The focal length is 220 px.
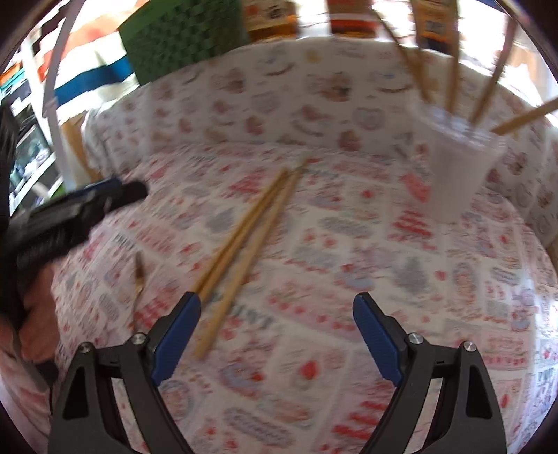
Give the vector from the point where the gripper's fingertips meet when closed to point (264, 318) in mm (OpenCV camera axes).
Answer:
(-10, 19, 8)

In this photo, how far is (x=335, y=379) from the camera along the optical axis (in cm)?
10.5

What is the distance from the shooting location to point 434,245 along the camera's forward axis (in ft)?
0.486

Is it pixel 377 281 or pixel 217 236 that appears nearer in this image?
pixel 377 281

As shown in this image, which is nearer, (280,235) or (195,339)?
(195,339)

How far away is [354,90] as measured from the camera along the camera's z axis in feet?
0.609

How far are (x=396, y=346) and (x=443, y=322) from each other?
88 millimetres

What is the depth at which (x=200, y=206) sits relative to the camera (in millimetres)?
222

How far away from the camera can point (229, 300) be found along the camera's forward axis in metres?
0.148

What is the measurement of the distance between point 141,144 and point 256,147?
11.75 inches

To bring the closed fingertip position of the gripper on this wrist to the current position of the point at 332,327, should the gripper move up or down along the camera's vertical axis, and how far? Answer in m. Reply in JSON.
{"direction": "down", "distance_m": 0.023}

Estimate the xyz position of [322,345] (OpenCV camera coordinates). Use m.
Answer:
(0.028, 0.069, 0.120)

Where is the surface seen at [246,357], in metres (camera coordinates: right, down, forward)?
(-0.020, 0.079, 0.122)

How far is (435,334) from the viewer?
10.6 cm

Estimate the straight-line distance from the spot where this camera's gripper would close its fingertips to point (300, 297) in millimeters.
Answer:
21

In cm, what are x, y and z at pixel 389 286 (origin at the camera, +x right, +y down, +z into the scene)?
(8.1, 3.7, 13.6)

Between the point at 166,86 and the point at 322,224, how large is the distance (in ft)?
1.052

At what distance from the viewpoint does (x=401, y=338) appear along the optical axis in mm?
68

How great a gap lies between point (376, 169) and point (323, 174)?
64 millimetres

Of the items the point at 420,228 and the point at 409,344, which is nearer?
the point at 409,344

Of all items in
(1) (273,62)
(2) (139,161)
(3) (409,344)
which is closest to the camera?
(3) (409,344)

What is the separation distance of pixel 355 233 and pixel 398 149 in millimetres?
143

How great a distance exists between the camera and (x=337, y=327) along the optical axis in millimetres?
126

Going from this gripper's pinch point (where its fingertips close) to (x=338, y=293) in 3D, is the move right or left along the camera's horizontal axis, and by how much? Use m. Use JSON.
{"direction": "right", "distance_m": 0.042}

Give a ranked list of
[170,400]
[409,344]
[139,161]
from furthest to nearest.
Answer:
[139,161]
[170,400]
[409,344]

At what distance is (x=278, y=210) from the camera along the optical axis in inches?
7.77

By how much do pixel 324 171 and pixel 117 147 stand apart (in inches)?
20.51
